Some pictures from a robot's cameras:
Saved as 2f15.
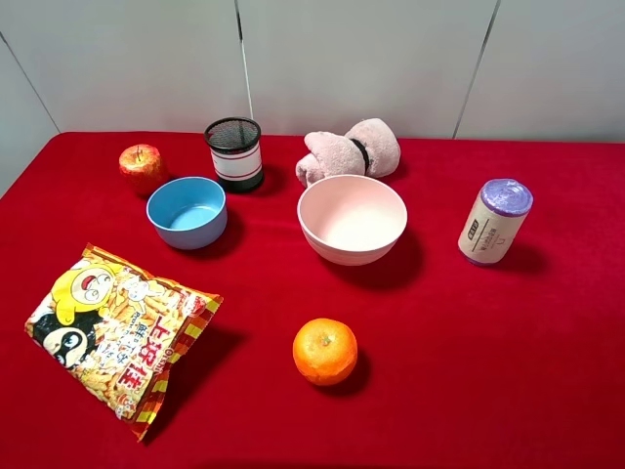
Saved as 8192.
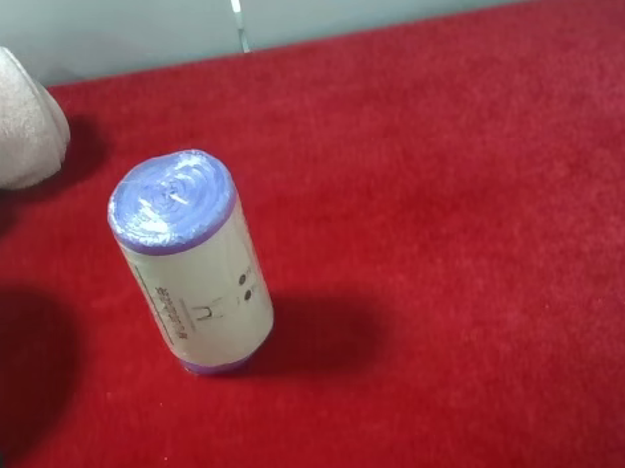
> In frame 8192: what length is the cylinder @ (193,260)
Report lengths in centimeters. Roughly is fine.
Approximately 12 cm.
